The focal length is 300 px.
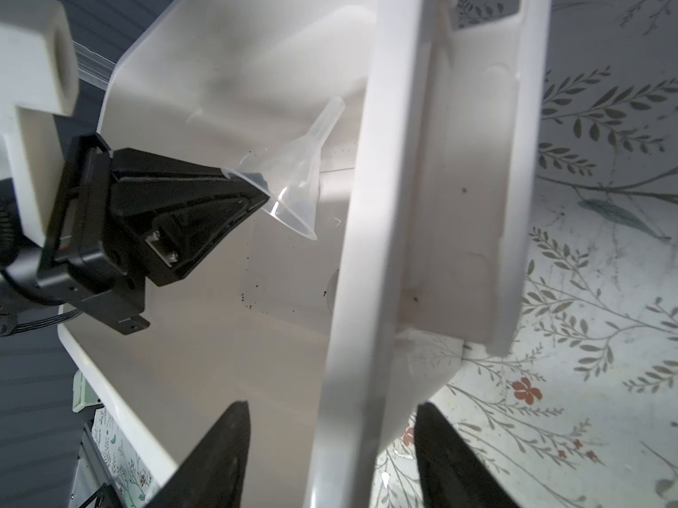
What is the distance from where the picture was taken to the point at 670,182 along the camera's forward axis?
0.16m

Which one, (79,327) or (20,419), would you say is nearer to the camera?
(79,327)

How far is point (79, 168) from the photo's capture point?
0.536 feet

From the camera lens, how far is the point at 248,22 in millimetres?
185

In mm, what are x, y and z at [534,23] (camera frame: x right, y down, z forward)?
(50, -56, 77)

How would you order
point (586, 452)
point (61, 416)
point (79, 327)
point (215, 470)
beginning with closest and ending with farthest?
point (215, 470) < point (586, 452) < point (79, 327) < point (61, 416)

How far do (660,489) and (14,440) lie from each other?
0.96 m

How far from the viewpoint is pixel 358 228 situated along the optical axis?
0.238 ft

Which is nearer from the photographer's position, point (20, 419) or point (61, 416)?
point (20, 419)

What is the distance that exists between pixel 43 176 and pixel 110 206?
0.03 m

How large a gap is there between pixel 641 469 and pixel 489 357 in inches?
3.14

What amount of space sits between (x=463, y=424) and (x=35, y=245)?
27.2 cm

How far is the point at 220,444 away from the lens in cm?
7.2

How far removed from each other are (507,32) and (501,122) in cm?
2.7

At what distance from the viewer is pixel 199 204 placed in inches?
6.67

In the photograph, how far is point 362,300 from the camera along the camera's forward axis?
0.07 meters

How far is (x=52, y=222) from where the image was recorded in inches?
5.53

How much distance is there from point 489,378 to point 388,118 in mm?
191

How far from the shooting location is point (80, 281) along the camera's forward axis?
13.3 cm

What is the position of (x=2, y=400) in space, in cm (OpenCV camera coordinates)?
(-66.3, 27.0, 57.4)

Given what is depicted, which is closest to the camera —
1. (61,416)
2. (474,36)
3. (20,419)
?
(474,36)

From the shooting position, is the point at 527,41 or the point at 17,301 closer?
the point at 527,41

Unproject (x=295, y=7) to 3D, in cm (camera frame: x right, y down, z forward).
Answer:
(-2.5, -13.2, 16.8)
